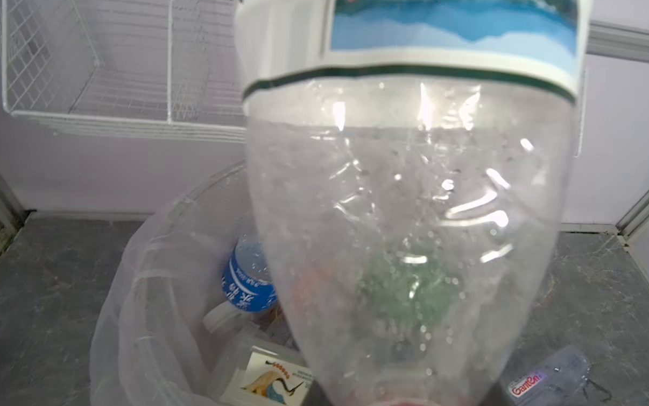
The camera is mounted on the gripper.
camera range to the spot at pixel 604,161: 24.2 inches
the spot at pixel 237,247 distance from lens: 15.4 inches
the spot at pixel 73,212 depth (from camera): 26.6 inches
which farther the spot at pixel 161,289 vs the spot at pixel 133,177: The spot at pixel 133,177
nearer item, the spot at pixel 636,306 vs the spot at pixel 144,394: The spot at pixel 144,394
